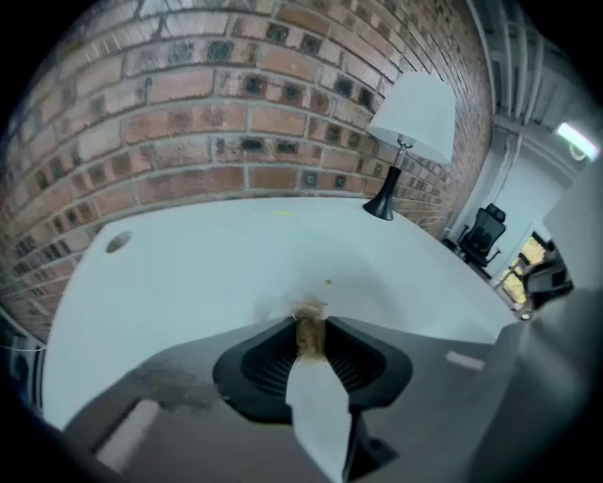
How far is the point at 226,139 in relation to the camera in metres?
0.209

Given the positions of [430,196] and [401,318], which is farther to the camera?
[430,196]

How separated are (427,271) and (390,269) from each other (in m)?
0.096

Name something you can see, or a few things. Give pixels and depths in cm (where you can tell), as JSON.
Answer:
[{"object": "brick wall", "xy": [187, 95]}, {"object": "crumpled tissue", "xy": [308, 335], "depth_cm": 10.1}, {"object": "white table", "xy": [207, 264], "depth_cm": 15.2}, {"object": "white-shaded lamp", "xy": [411, 117]}]

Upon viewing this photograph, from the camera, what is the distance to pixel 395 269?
0.677 feet

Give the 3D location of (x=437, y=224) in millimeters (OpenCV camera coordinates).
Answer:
(1439, -237, 1222)

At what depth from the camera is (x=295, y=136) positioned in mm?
261

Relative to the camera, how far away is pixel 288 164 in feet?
0.976

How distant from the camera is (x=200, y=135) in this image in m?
0.181

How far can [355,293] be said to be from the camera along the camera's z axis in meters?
0.160

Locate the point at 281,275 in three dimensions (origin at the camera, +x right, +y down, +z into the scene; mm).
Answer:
(-29, 34, 162)

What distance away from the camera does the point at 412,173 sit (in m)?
0.509

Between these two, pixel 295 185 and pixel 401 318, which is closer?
pixel 401 318

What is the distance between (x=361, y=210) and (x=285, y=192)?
0.680 ft

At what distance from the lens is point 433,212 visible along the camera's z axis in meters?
0.936

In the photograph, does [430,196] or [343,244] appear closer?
[343,244]

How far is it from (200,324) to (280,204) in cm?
26.5

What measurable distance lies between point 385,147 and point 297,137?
31.0 centimetres
